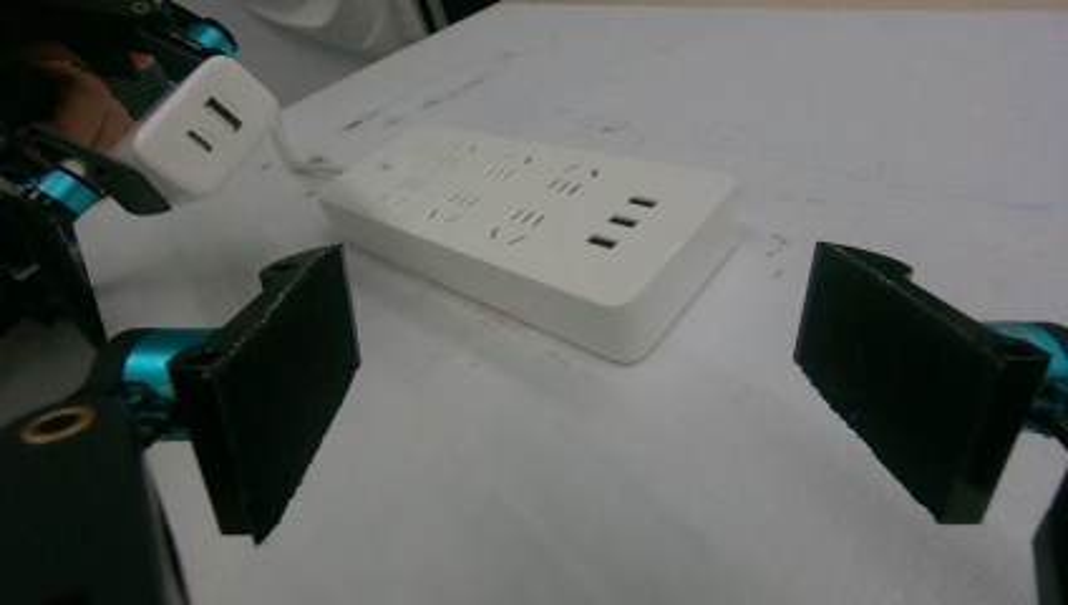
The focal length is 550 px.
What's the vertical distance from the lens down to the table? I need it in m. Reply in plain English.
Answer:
The camera is at 0.154 m.
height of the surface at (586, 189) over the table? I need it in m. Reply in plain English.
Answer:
It's 0.030 m up.
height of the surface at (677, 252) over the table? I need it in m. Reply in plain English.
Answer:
It's 0.029 m up.
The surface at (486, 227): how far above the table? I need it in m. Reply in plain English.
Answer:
It's 0.030 m up.
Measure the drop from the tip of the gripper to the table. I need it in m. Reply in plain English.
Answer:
The drop is 0.075 m.
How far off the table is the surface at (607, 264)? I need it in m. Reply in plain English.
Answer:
It's 0.030 m up.
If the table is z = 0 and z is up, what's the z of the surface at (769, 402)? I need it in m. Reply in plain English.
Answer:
It's 0.000 m up.
